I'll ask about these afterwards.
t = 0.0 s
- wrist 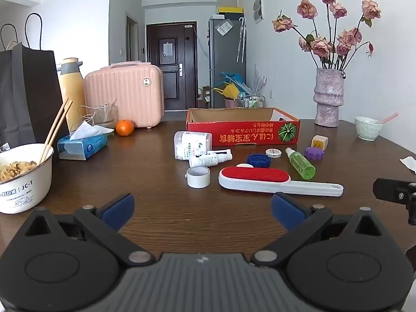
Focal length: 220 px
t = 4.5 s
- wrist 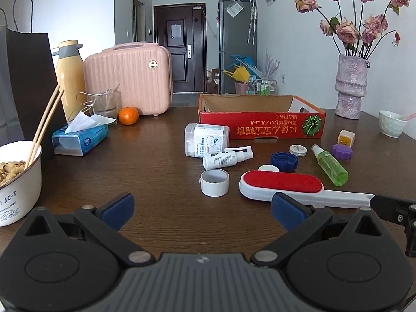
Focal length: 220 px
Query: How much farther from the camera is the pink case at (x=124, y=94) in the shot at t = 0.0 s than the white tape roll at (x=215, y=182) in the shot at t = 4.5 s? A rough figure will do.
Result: 39 cm
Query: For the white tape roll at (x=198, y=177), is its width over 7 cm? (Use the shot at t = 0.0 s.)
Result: no
